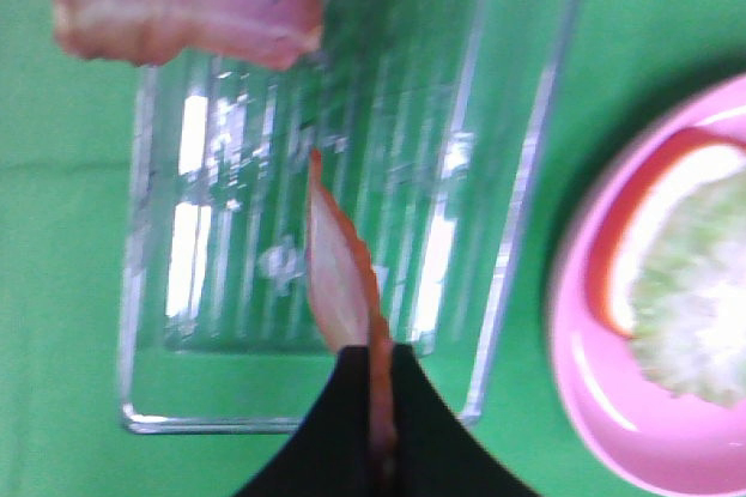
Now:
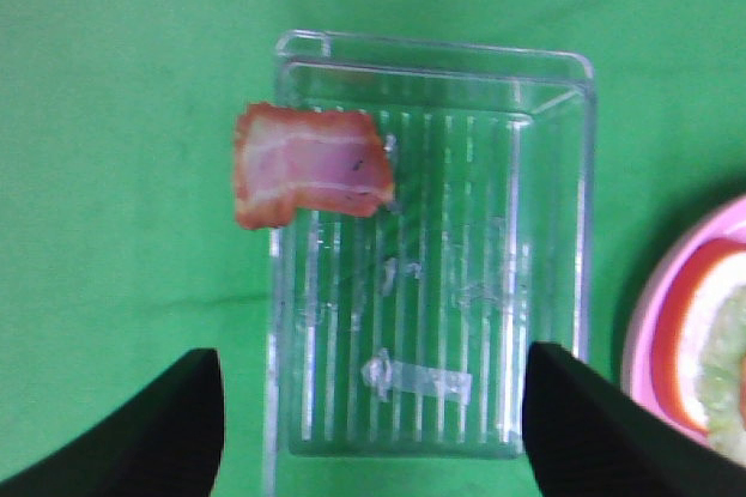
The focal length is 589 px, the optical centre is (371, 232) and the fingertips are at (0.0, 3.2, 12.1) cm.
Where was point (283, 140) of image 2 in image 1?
out of view
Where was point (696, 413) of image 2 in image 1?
[623, 318]
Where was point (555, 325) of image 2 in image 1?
[488, 217]
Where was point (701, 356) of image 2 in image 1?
[642, 258]
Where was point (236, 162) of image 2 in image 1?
out of view
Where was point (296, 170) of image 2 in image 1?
out of view
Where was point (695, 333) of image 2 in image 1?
[641, 233]
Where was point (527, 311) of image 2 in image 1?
[460, 200]
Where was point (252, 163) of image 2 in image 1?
out of view
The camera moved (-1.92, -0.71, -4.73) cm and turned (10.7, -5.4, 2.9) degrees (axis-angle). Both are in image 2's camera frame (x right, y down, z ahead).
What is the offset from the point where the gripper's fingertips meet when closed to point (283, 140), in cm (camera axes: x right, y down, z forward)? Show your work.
In image 1: out of view, so can't triangulate
Depth ≈ 22.7 cm
Right of the camera = (x - centre x) * depth / focal length = (283 - 371) * 22.7 / 589 = -3.4 cm
Down from the camera = (y - centre y) * depth / focal length = (140 - 232) * 22.7 / 589 = -3.5 cm
From the fingertips = (right, down, depth) - fingertips = (-3.4, -3.5, 22.7) - (0.0, 3.2, 12.1) = (-3.4, -6.7, 10.6) cm
Between the fingers? no
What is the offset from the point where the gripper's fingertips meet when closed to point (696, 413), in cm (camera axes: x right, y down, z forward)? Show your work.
In image 1: (623, 318)
Lens distortion: small
Corrected for the turn = (623, 318) rotated by (-10.7, 5.4, -2.9) degrees = (713, 426)
Parallax in x = 713 - 696 = 17 px
Pixels from centre = 713 - 371 = 342 px
Depth = (focal length * move right - pixels from centre * move ahead) / parallax = (589 * (-1.92) - 342 * (-4.73)) / 17 = (-1130.88 - (-1617.66)) / 17 = 486.78 / 17 = 28.6 cm
Right of the camera ≈ 15.6 cm
Down from the camera ≈ 8.7 cm
From the fingertips = (right, down, depth) - fingertips = (15.6, 8.7, 28.6) - (0.0, 3.2, 12.1) = (15.6, 5.5, 16.5) cm
Between the fingers? no
